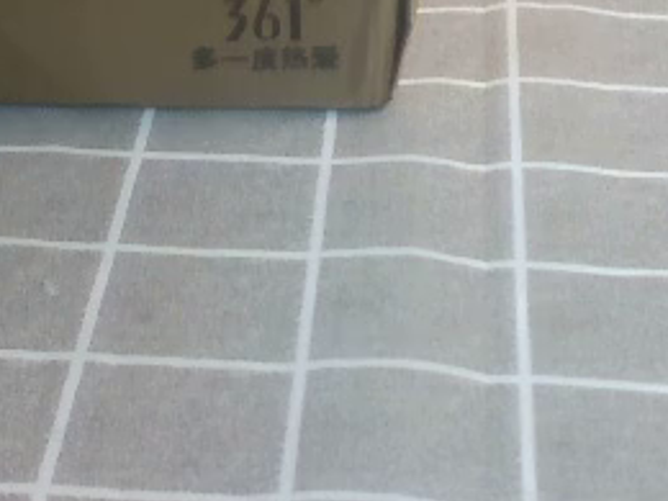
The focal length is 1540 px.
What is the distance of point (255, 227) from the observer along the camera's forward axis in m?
0.369

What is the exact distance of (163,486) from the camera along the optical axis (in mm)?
302

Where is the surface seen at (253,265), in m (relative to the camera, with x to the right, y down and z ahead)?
(-0.019, 0.004, 0.357)

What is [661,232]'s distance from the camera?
0.369 m

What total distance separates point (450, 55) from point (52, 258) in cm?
13.4

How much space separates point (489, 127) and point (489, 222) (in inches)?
1.61

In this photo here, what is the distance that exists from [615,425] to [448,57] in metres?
0.145

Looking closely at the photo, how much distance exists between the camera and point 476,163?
39.1 cm

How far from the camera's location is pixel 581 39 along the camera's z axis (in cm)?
43.9

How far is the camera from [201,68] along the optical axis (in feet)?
1.308

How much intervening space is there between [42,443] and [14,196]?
8.7 cm

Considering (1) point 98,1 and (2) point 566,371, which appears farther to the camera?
(1) point 98,1

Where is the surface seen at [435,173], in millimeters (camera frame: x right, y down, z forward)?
(25, -19, 387)

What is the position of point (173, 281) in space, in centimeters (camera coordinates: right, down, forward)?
(-3.7, 0.7, 35.3)

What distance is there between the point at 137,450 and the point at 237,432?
0.068ft

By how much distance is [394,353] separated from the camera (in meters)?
0.334

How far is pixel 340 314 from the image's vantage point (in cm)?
34.4

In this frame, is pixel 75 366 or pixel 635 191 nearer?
pixel 75 366

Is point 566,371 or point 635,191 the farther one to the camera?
point 635,191

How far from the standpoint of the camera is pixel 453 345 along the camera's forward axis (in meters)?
0.336

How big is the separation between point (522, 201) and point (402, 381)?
0.072 m
